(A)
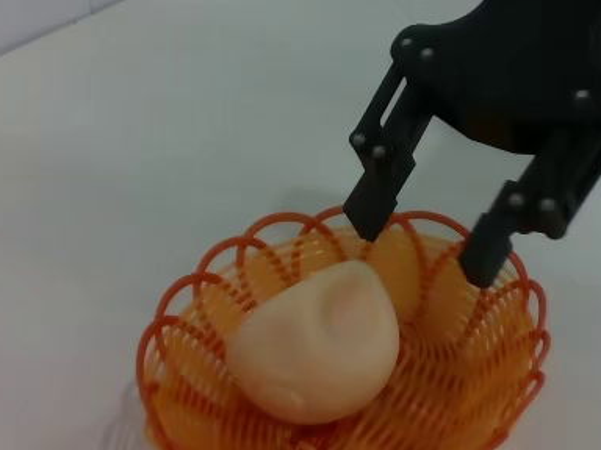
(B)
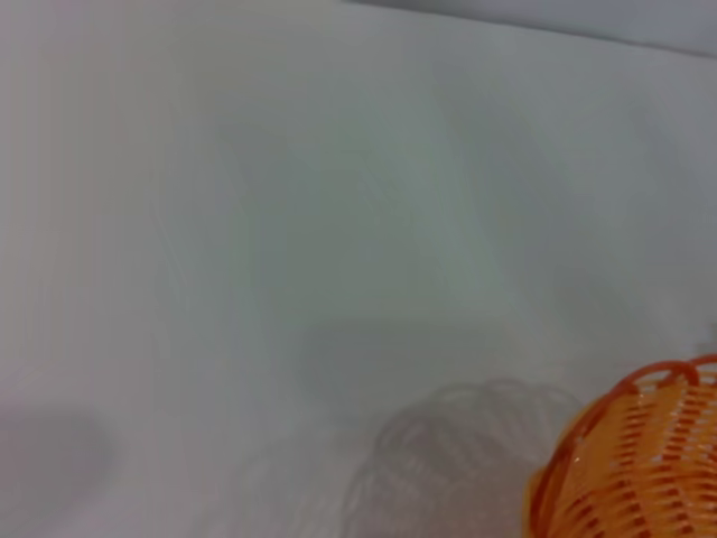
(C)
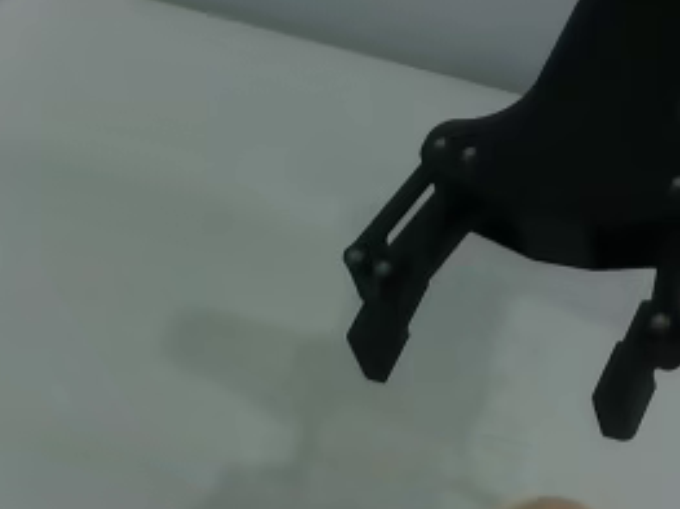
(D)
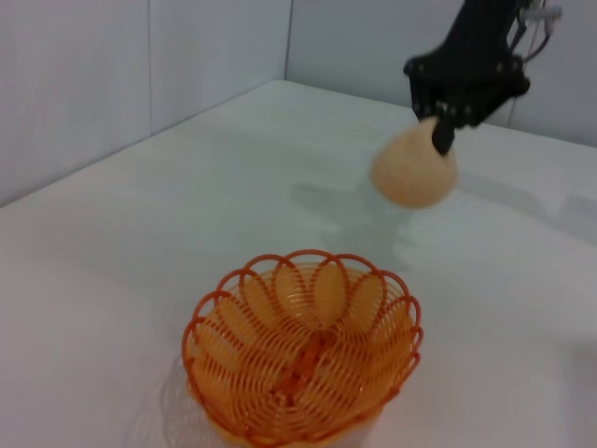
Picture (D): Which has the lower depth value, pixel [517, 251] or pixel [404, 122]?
Pixel [517, 251]
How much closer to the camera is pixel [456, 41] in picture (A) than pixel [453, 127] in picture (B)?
65mm
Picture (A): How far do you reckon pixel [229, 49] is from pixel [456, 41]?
369mm
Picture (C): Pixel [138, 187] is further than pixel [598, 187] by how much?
282mm
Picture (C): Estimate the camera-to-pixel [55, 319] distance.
611mm
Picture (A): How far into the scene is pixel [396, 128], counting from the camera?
356mm
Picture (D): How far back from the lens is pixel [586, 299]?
522mm
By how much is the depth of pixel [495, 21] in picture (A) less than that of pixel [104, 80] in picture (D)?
270mm
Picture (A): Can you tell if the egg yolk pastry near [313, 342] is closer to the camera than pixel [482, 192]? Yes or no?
Yes
